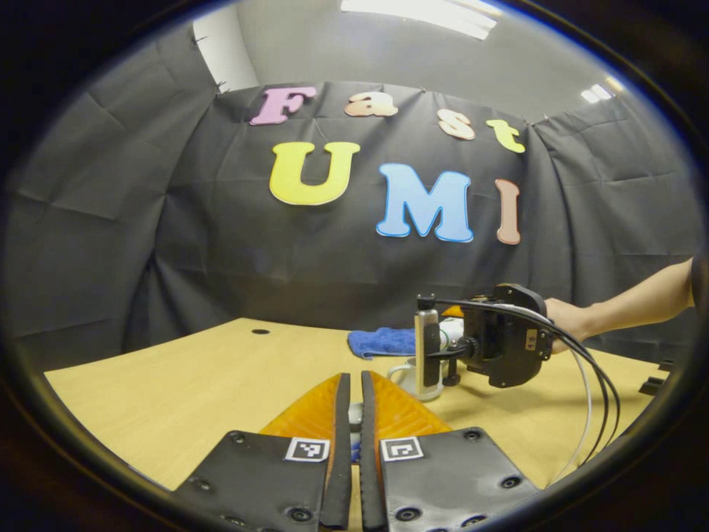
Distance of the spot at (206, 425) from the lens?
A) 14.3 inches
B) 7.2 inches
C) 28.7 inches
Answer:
B)
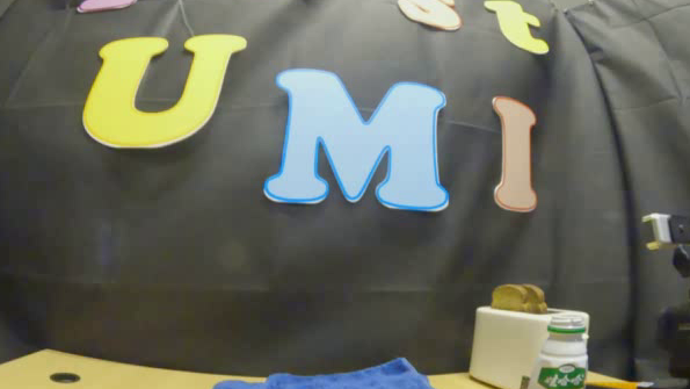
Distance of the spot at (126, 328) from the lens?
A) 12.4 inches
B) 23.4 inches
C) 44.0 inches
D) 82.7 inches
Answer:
B)
